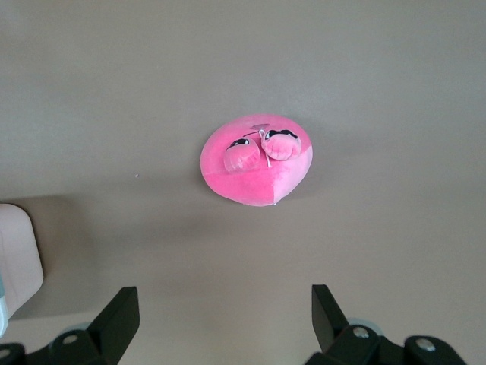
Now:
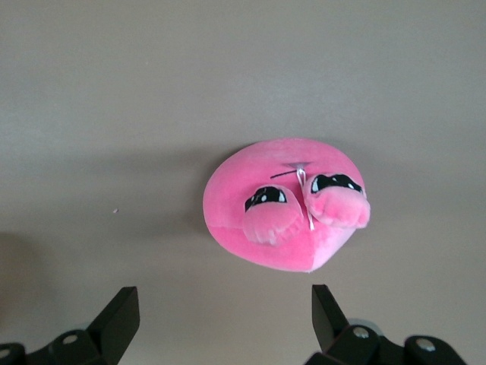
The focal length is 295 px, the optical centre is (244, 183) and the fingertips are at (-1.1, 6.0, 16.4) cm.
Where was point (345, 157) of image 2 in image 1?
[295, 124]
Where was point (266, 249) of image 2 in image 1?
[241, 182]
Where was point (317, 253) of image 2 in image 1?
[275, 183]
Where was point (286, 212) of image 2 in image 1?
[248, 148]
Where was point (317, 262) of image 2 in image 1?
[277, 192]
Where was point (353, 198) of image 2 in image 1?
[288, 139]
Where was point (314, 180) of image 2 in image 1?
[267, 133]
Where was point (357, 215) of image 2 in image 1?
[290, 149]
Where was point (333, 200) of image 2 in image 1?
[276, 141]
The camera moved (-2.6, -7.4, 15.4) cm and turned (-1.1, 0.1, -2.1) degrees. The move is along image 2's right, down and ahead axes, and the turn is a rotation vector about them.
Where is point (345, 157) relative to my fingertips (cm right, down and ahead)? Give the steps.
Match in image 1: (295, 124)
Lens distortion: small
Without the rotation = (295, 124) rotated by (1.1, -0.1, 2.1) degrees = (297, 120)
Parallax in x = 297 − 345 = -48 px
Pixels from centre = 297 − 244 = 53 px
Depth = (focal length × move right − pixels from centre × move ahead) / parallax = (295 × (-2.6) − 53 × 15.4) / (-48) = (-767 − 816.2) / (-48) = -1583.2 / (-48) = 33.0 cm
Right of the camera = (x − centre x) × depth / focal length = (345 − 244) × 33.0 / 295 = 11.3 cm
Down from the camera = (y − centre y) × depth / focal length = (157 − 183) × 33.0 / 295 = -2.9 cm
From the fingertips = (right, down, depth) − fingertips = (11.3, -2.9, 33.0) − (-1.1, 6.0, 16.4) = (12.4, -8.9, 16.6) cm
Would closing now pinch that exact spot? no
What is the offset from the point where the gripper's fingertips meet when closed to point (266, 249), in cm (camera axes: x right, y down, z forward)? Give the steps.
Match in image 1: (241, 182)
Lens distortion: small
Without the rotation = (241, 182) rotated by (1.1, -0.1, 2.1) degrees = (241, 176)
Parallax in y = 176 − 249 = -73 px
Pixels from centre = 176 − 183 = -7 px
Depth = (focal length × move down − pixels from centre × move ahead) / parallax = (295 × (-7.4) − (-7) × 15.4) / (-73) = (-2183 − (-107.8)) / (-73) = -2075.2 / (-73) = 28.4 cm
Right of the camera = (x − centre x) × depth / focal length = (266 − 244) × 28.4 / 295 = 2.1 cm
Down from the camera = (y − centre y) × depth / focal length = (249 − 183) × 28.4 / 295 = 6.4 cm
From the fingertips = (right, down, depth) − fingertips = (2.1, 6.4, 28.4) − (-1.1, 6.0, 16.4) = (3.2, 0.4, 12.0) cm
Would closing now pinch that exact spot? no
